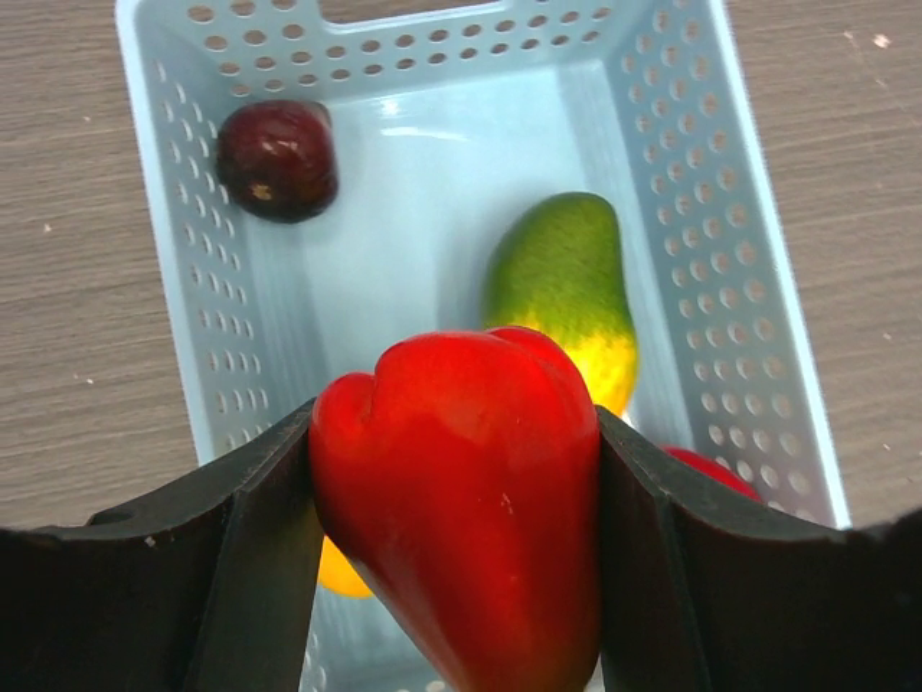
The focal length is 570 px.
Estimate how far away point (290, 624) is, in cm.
10.9
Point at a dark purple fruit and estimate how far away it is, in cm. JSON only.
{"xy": [277, 159], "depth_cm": 22.2}
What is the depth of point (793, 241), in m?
0.293
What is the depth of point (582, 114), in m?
0.281
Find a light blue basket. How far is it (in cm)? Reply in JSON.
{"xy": [479, 111], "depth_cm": 27.6}
